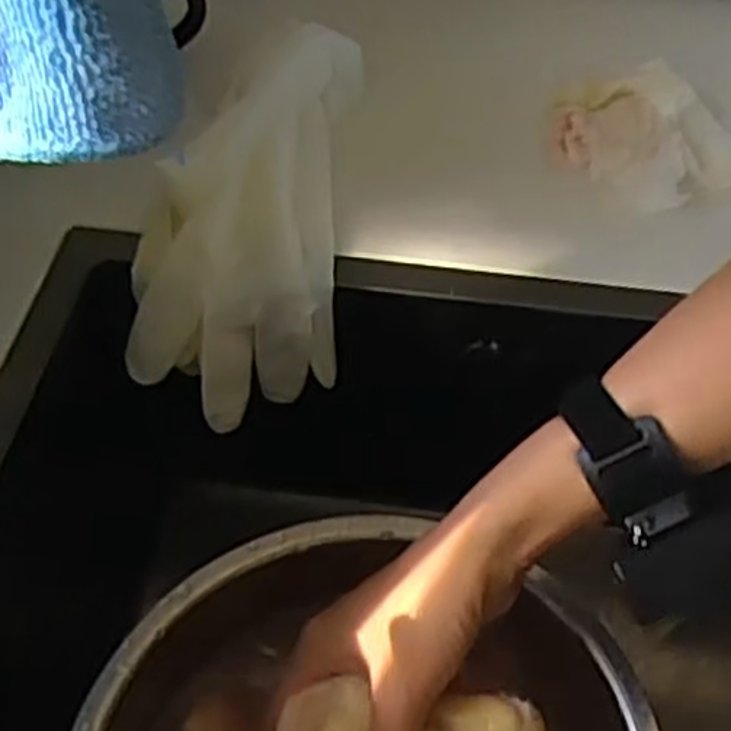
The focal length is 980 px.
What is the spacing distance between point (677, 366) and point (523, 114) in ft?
1.216

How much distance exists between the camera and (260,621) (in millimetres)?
546

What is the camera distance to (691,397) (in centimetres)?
36.4

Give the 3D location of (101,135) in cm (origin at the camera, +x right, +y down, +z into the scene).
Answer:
(-5.4, -4.7, 20.9)

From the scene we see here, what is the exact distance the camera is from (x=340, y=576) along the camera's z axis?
1.810 ft

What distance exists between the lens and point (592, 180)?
20.43 inches

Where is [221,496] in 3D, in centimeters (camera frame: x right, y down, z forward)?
(-9.4, 8.7, 65.9)

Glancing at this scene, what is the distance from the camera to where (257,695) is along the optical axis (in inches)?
20.77

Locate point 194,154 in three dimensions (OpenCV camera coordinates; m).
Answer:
(-0.083, -0.103, 0.492)

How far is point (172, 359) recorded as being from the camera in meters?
0.512

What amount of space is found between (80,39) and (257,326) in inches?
12.20

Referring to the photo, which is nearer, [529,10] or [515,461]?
[515,461]

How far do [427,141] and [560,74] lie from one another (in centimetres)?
10.4

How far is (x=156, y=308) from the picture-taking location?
0.496 metres

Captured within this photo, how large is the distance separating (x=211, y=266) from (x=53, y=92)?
0.912 ft

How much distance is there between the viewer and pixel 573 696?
587mm

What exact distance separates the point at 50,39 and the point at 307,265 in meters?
0.295

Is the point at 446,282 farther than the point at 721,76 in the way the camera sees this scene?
No

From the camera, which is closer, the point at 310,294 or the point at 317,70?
the point at 310,294

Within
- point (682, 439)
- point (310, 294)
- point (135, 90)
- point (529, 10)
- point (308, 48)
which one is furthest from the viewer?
point (529, 10)

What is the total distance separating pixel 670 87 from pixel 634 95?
0.070ft

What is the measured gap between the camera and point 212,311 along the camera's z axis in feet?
1.632

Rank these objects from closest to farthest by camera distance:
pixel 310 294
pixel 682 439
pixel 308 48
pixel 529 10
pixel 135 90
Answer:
pixel 135 90 → pixel 682 439 → pixel 310 294 → pixel 308 48 → pixel 529 10
